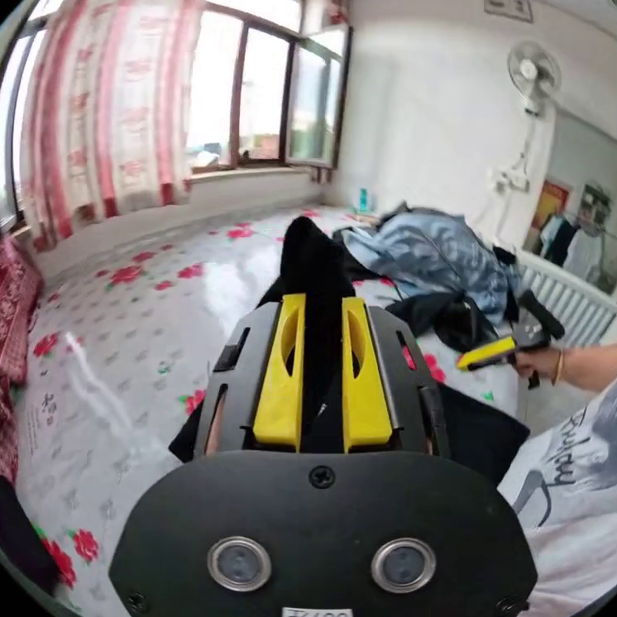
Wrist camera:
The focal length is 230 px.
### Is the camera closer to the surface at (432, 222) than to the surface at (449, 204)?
Yes.

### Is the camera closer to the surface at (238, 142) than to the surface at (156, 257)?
No.

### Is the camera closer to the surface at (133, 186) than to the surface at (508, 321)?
No.

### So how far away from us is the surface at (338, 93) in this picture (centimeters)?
129.7

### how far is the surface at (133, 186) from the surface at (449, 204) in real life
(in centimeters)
213.1

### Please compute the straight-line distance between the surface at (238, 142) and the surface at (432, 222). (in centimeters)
156.0

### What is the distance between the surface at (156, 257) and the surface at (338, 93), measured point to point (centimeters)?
172.2

